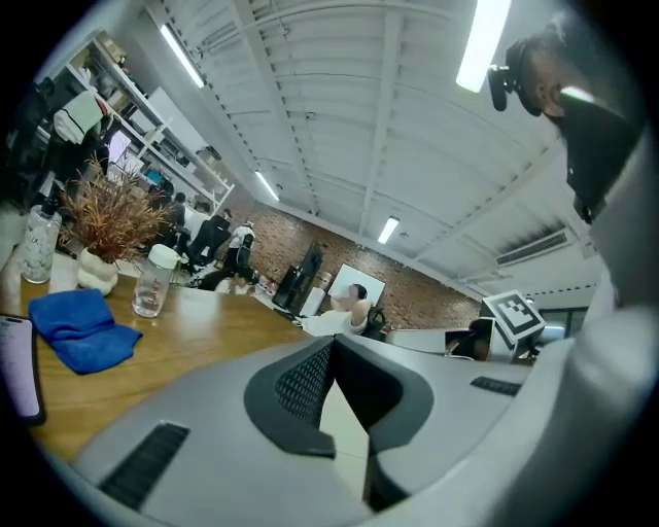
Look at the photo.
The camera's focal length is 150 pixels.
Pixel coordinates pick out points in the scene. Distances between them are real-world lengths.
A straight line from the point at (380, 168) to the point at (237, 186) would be 3.70 metres long.
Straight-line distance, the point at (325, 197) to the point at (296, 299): 2.50 metres.
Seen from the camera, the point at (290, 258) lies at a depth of 4.13 metres.
